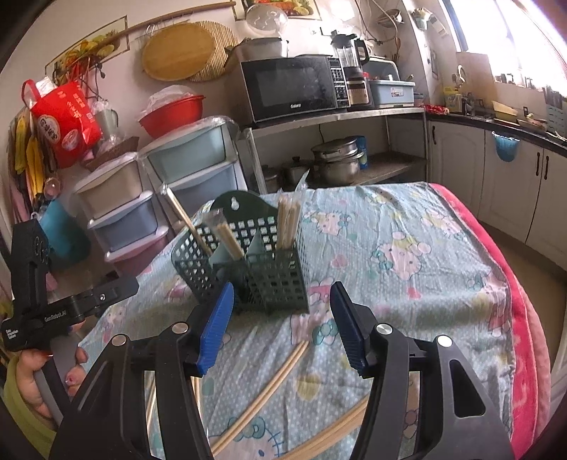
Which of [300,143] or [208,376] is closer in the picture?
[208,376]

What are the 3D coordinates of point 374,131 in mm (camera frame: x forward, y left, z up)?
(1359, -672, 734)

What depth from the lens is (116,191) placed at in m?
0.643

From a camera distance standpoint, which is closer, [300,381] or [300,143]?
[300,381]

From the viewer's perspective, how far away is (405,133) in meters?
1.243

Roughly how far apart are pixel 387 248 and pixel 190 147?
691 millimetres

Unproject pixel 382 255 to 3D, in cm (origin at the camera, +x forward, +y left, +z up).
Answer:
(33.9, -17.1, -3.9)

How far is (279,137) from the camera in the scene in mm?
1133

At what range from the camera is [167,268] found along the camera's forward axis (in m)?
0.457

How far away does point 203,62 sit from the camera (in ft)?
2.522

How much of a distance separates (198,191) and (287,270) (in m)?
0.627

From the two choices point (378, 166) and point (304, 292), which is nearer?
point (304, 292)

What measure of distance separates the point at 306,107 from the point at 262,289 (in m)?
0.773

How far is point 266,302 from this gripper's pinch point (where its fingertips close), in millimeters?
169

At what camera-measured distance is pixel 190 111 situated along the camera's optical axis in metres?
0.668

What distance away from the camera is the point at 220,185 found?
786 millimetres

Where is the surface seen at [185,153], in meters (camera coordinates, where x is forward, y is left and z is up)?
(0.688, 0.344, 0.283)

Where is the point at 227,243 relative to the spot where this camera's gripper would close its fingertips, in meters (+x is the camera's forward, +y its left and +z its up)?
(0.084, 0.055, 0.026)

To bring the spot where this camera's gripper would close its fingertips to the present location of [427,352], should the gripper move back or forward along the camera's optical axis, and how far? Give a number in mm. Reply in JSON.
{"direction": "back", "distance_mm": 66}

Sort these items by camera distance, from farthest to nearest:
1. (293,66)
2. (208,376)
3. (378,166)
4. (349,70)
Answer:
(378,166)
(349,70)
(293,66)
(208,376)

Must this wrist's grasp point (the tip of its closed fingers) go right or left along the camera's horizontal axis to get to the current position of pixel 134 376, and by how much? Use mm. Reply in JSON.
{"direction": "left", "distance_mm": 56}

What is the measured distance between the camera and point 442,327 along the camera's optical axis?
195 mm

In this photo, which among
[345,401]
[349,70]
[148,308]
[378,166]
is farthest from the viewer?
[378,166]

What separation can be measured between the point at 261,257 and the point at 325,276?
0.437 feet

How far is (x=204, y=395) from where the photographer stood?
193mm

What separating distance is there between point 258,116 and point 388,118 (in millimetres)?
1147

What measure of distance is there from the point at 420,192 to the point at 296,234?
1.531ft
